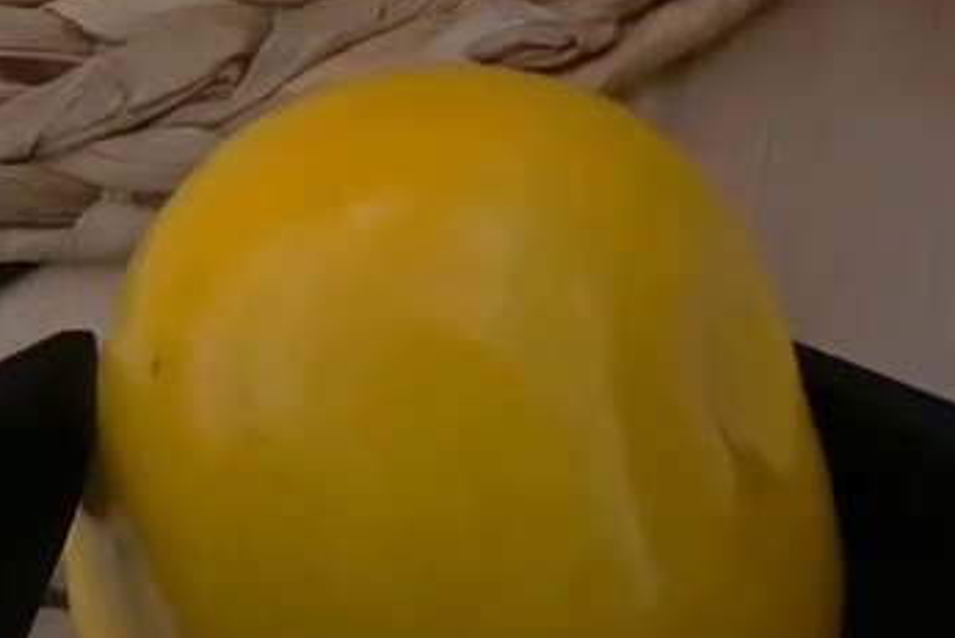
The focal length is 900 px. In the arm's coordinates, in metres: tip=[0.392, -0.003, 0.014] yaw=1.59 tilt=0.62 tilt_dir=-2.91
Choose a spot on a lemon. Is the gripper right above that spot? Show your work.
Lemon: at (451, 401)
Spot straight below the gripper: (436, 382)
Error right in the image ≈ 0.003 m
Error up in the image ≈ -0.005 m
Image right, in the arm's axes = (cos(yaw), sin(yaw)) = (cos(1.59), sin(1.59)) = (-0.019, 1.000)
Image up, in the arm's axes = (-sin(yaw), cos(yaw)) = (-1.000, -0.019)
Move = error right × image right + error up × image up = 0.003 × (-0.019, 1.000) + (-0.005) × (-1.000, -0.019) = (0.005, 0.003) m
New position = tip + move = (0.392, -0.003) + (0.005, 0.003) = (0.397, 0.000) m
Length of the move = √(0.005² + 0.003²) = 0.006 m
Lined up (within 0.02 m)? 0.006 < 0.02, so yes
